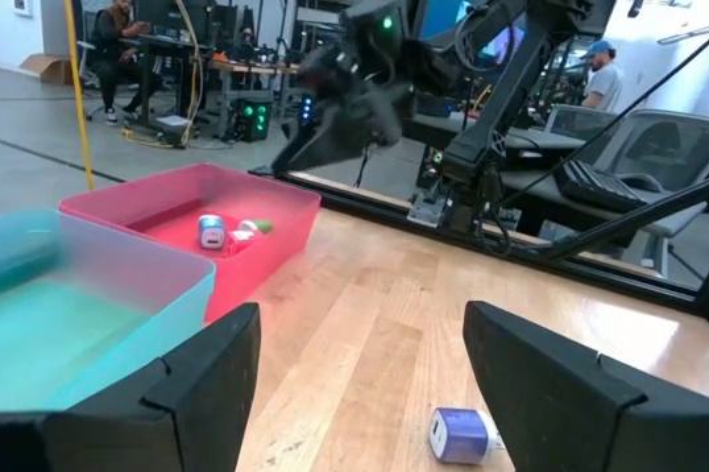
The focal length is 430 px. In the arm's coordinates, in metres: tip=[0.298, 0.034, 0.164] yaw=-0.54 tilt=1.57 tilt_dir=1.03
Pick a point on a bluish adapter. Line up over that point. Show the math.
Bluish adapter: pixel (460, 431)
Going straight down, the gripper lands: below the image
Error right in the image ≈ 0.111 m
Error up in the image ≈ 0.124 m
Image right, in the arm's axes = (cos(yaw), sin(yaw)) = (cos(-0.54), sin(-0.54)) = (0.858, -0.514)
Image up, in the arm's axes = (-sin(yaw), cos(yaw)) = (0.514, 0.858)
Move = error right × image right + error up × image up = 0.111 × (0.858, -0.514) + 0.124 × (0.514, 0.858) = (0.159, 0.049) m
Goal = tip + move = (0.298, 0.034) + (0.159, 0.049) = (0.457, 0.083) m
Length of the move = √(0.159² + 0.049²) = 0.166 m
Lined up before the move (within 0.02 m)? 0.166 ≥ 0.02, so no
